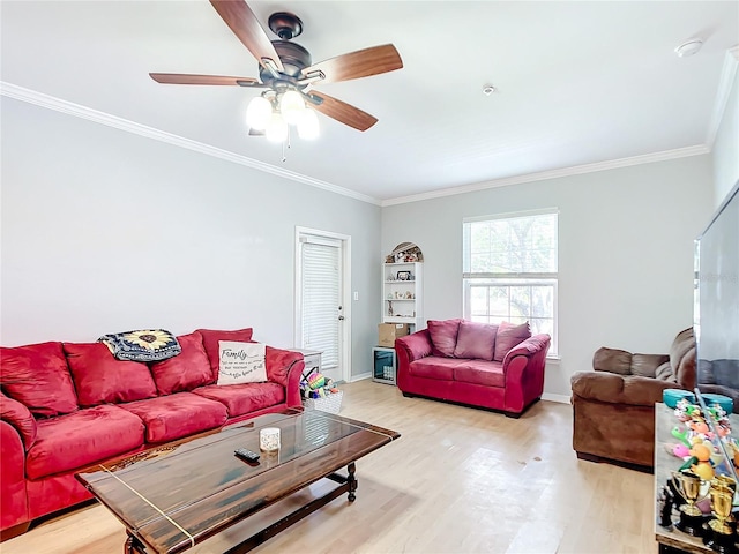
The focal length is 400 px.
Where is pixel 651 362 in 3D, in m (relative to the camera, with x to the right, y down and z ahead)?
(2.65, 0.81, 3.78)

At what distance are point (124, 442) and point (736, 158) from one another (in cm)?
421

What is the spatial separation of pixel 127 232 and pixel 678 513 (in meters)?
3.85

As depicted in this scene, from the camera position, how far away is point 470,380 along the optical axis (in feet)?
14.1

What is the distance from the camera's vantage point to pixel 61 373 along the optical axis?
8.72ft

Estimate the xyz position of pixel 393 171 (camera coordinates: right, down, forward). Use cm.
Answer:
(28, -123, 470)

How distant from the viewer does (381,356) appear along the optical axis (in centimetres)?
566

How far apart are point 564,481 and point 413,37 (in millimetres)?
2922

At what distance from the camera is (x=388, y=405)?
4.48 m

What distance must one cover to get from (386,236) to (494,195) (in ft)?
5.79

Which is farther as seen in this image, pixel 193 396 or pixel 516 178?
pixel 516 178

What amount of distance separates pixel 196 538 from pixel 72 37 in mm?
2612

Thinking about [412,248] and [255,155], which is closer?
[255,155]

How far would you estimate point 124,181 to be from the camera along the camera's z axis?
339cm

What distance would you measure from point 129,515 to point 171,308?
2.43 meters

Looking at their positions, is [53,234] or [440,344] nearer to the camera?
[53,234]

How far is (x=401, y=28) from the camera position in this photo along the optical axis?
2117mm

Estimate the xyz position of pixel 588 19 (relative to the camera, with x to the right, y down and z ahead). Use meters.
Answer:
(1.11, -1.31, 2.04)

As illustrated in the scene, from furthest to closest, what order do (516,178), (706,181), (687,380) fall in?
(516,178) → (706,181) → (687,380)

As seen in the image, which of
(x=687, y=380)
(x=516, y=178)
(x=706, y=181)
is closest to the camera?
(x=687, y=380)

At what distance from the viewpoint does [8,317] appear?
9.09 feet

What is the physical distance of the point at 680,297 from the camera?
399cm

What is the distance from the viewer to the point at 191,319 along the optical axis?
3811mm
